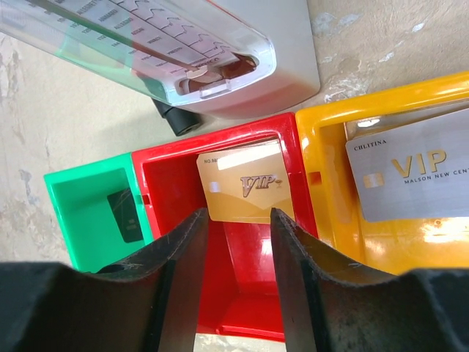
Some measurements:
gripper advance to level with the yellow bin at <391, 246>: 13mm
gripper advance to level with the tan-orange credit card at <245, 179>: 57mm
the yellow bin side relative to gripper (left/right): right
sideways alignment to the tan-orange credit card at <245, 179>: 5mm right
